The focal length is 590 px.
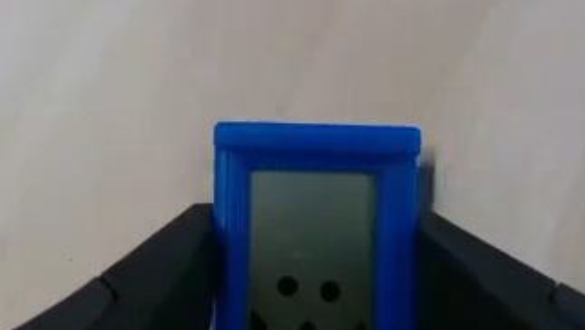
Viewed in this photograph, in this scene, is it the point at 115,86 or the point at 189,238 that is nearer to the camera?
the point at 189,238

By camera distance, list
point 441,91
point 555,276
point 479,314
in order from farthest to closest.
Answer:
point 441,91, point 555,276, point 479,314

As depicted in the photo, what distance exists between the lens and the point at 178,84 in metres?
0.212

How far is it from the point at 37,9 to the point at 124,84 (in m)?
0.054

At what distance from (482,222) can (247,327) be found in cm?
11.2

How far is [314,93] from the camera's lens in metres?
0.206

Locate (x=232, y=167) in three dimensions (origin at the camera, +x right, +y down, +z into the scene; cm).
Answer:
(-1.0, 0.0, 9.8)

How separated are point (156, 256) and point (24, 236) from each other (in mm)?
138

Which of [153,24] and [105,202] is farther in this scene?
[153,24]

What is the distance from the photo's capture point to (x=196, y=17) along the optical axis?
22.0 cm

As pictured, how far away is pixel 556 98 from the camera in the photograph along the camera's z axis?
0.199 m

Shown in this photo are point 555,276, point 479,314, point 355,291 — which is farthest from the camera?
point 555,276

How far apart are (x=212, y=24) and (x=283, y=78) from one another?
0.119 feet

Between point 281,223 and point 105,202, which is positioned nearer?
point 281,223

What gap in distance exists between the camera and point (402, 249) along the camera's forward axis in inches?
3.83

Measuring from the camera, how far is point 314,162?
99 millimetres

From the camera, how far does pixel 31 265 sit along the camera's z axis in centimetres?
19.4

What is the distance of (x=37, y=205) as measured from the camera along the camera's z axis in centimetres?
20.1

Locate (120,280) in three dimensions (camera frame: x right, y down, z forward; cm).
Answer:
(-2.2, 1.4, 7.4)

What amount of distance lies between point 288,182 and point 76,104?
5.54 inches

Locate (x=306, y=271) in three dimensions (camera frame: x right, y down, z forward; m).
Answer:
(0.002, 0.017, 0.098)

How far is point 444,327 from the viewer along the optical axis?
0.087 metres
